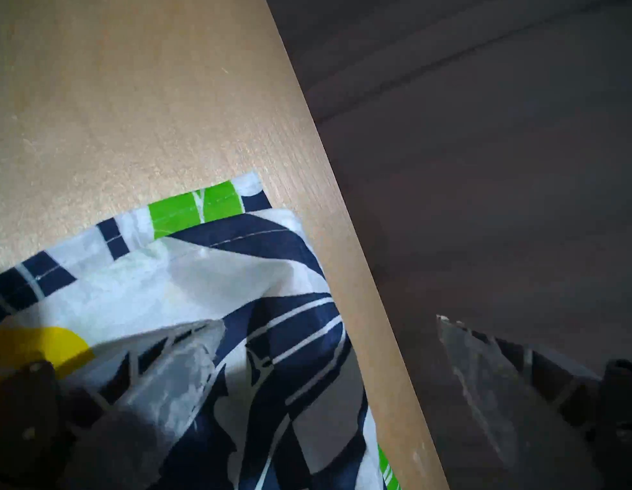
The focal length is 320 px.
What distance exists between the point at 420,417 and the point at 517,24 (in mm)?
704

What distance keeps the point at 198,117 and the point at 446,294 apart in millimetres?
768

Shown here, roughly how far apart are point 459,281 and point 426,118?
404mm

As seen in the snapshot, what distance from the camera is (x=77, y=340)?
3.69 inches

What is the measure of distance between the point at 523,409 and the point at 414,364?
0.94 m

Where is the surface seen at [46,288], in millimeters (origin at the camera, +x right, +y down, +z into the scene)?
(-85, 14, 90)

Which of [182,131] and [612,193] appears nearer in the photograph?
[182,131]

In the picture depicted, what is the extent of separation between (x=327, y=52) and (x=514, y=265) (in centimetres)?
66.8

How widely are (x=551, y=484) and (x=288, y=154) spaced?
8.63 inches

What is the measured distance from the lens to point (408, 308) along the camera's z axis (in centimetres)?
85.7

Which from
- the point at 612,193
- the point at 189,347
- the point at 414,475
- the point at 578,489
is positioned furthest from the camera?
the point at 612,193

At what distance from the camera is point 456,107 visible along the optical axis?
0.62 m

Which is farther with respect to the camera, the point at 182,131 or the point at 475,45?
the point at 475,45

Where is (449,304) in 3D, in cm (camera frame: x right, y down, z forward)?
(35.0, 15.8, 79.5)

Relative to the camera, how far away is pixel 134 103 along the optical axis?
0.14 metres

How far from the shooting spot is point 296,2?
0.68 metres

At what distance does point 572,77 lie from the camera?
0.50 metres

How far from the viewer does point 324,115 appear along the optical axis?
0.77 meters

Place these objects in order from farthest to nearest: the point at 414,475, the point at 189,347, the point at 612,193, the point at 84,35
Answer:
the point at 612,193
the point at 414,475
the point at 84,35
the point at 189,347

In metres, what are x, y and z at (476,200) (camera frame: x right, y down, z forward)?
(0.364, -0.101, 0.675)

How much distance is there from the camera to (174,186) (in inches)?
5.81

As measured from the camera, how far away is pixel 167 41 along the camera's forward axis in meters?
0.16

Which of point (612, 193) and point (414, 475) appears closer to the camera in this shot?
point (414, 475)
